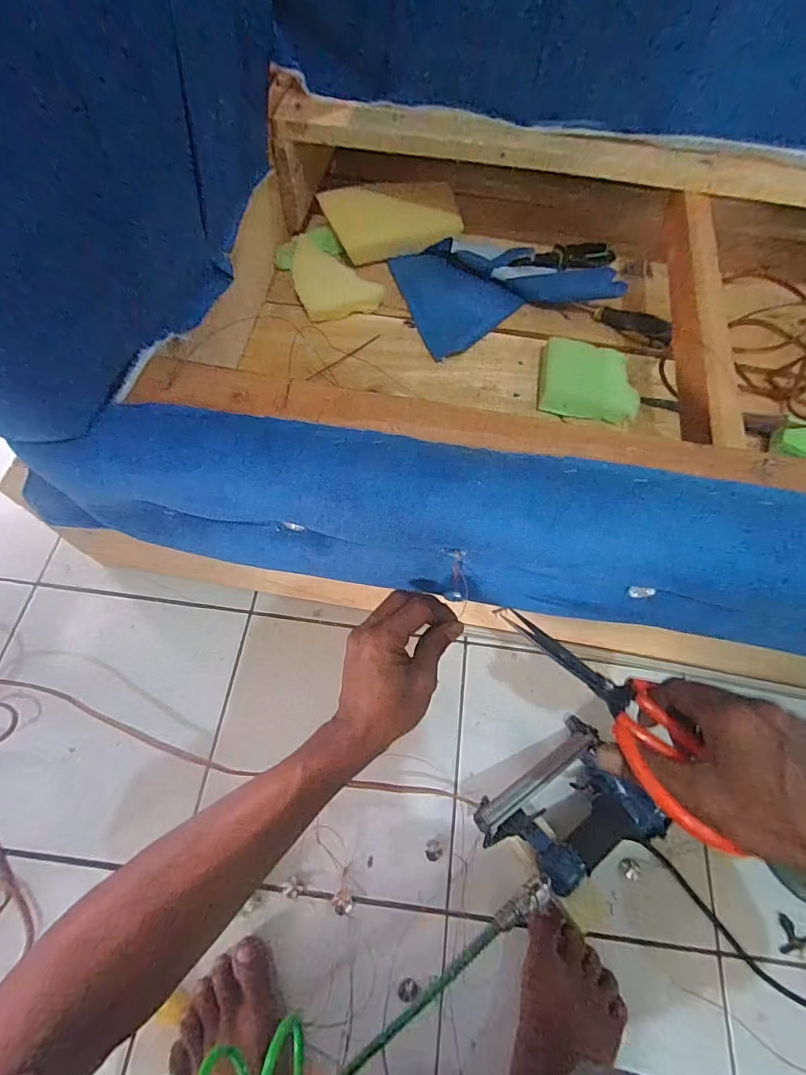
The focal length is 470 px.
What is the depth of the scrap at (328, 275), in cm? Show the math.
Edges: (294, 241), (382, 301)
True size parallel to the image plane ≈ 13.9 cm
Size in the image = sqrt((382 - 294)^2 + (301 - 241)^2) = 107 px
Distance = focal length * true size / size in the image = 470 * 13.9 / 107 = 61.1 cm
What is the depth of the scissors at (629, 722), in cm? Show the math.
Edges: (515, 610), (707, 846)
True size parallel to the image plane ≈ 22.2 cm
Size in the image = sqrt((707 - 515)^2 + (846 - 610)^2) = 304 px
Distance = focal length * true size / size in the image = 470 * 22.2 / 304 = 34.3 cm
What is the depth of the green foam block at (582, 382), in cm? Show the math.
Edges: (537, 397), (640, 397)
True size parallel to the image plane ≈ 12.2 cm
Size in the image = 640 - 537 = 103 px
Distance = focal length * true size / size in the image = 470 * 12.2 / 103 = 55.7 cm
